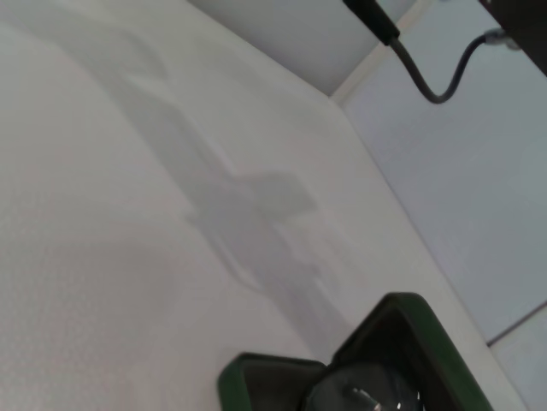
<question>Point (230,91) is how far from the camera? In inches, please. Digits only.</question>
<answer>18</answer>
<question>So how far away from us is point (527,290) in this picture? In inches, please. Digits only.</question>
<answer>18</answer>
<question>What is the depth value of point (148,373)? In inches, please. Digits only.</question>
<answer>8</answer>
<question>I'd like the distance from the camera to point (200,21). In inches, please. Digits only.</question>
<answer>21</answer>
<question>camera to point (40,352) distance pls
In inches, please. Digits only.</question>
<answer>7</answer>
<question>From where this photo was taken, how far away is point (51,308)? In inches, please. Digits only.</question>
<answer>7</answer>
